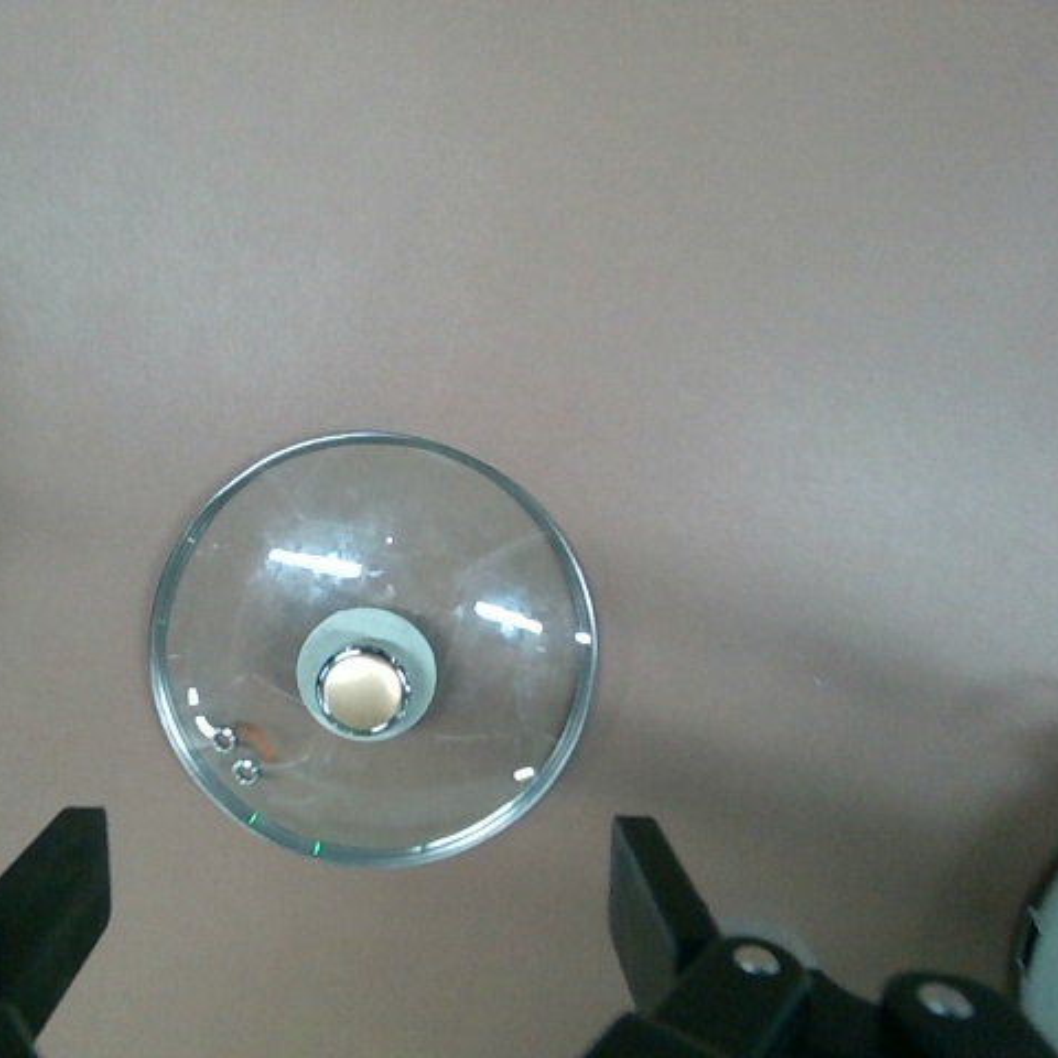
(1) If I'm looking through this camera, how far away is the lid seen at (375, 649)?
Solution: Close to 0.417 m.
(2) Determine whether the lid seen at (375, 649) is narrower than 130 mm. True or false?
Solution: False
